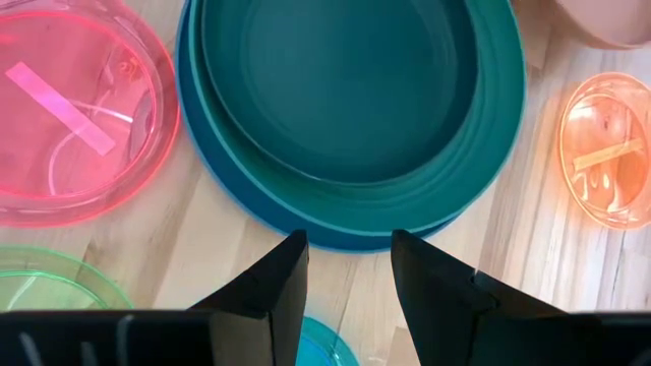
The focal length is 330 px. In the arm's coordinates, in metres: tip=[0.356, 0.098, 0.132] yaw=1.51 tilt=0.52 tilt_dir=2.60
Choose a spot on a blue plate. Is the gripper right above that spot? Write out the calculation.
Blue plate: at (272, 214)
Spot straight below the gripper: (288, 227)
Offset right in the picture ≈ -0.015 m
Offset up in the picture ≈ 0.009 m
Picture right, in the arm's axes = (cos(yaw), sin(yaw)) = (cos(1.51), sin(1.51)) = (0.061, 0.998)
Picture up, in the arm's axes = (-sin(yaw), cos(yaw)) = (-0.998, 0.061)
Move = offset right × picture right + offset up × picture up = -0.015 × (0.061, 0.998) + 0.009 × (-0.998, 0.061) = (-0.010, -0.014) m
Goal = tip + move = (0.356, 0.098) + (-0.010, -0.014) = (0.346, 0.084) m
Distance to move = √((-0.010)² + (-0.014)²) = 0.017 m
Lined up (within 0.02 m)? 0.017 < 0.02, so yes
